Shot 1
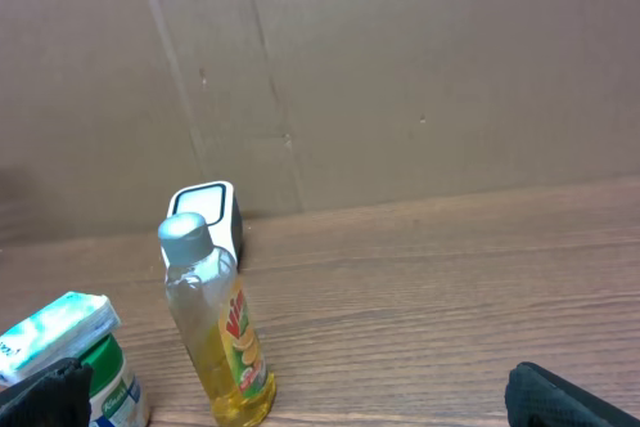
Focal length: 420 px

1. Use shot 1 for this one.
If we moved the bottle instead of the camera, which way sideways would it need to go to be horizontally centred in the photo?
Right
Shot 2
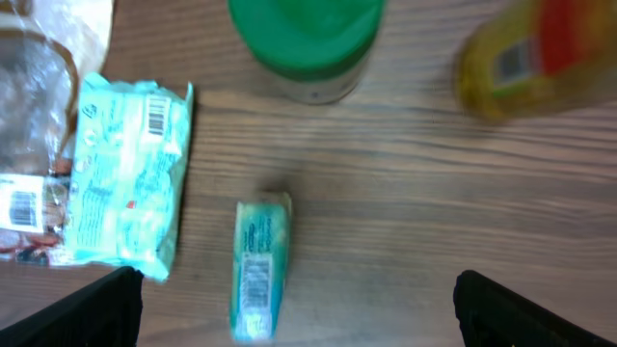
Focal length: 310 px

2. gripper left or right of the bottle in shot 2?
Left
